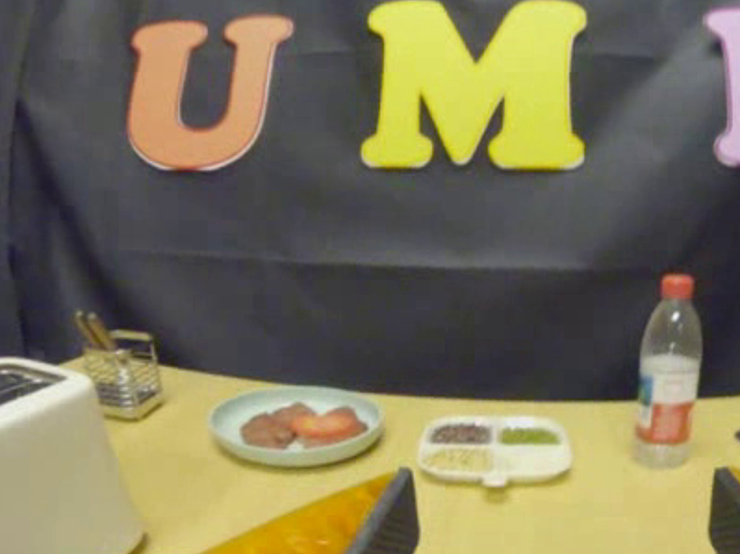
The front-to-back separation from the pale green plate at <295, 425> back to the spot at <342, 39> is 10 inches.
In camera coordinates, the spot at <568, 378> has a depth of 36 inches.
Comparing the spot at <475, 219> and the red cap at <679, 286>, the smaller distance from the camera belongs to the red cap at <679, 286>.
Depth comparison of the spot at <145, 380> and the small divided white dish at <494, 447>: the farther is the spot at <145, 380>.
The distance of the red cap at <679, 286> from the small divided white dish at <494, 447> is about 11 inches.
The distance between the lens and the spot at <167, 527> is 19 inches.
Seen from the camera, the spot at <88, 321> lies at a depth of 26 inches.
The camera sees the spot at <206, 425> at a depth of 30 inches.
